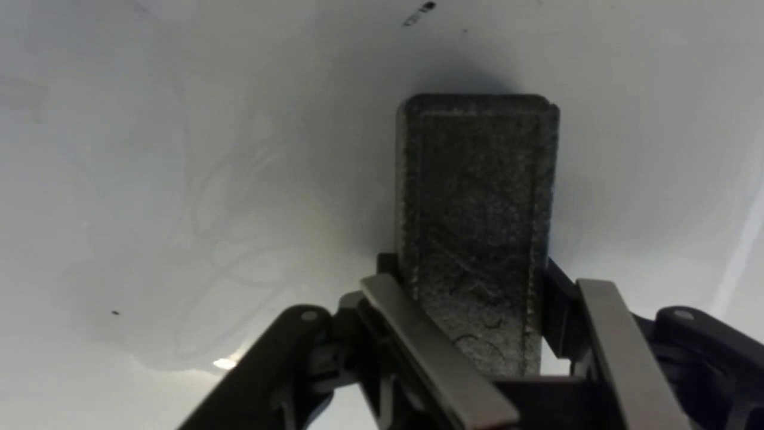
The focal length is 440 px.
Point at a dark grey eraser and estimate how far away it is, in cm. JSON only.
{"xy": [477, 191], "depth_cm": 13.6}
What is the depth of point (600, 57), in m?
0.16
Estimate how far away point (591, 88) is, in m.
0.17
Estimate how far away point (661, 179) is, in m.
0.17
